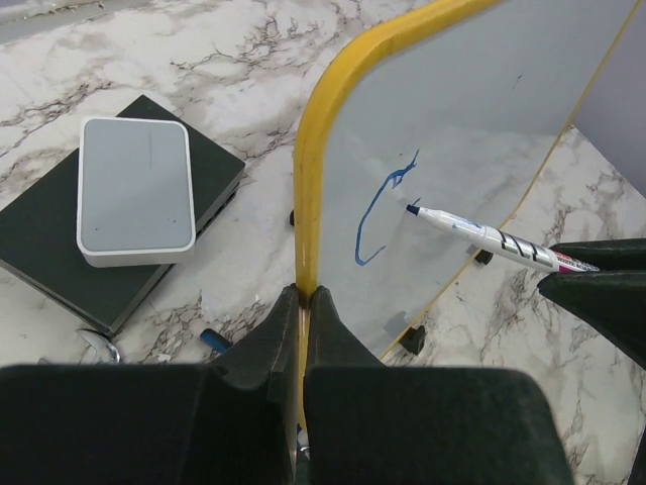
How far must the arm move sideways so the gripper is aligned with the marker at <539, 258>? (Unit: centimetres) Roughly is fine. Digits only. Positive means left.
-10

Along the approach vector, what's the offset from the TCP to the marker at <539, 258>? (Unit: centimetres) Roughly is fine. Digits only.
2

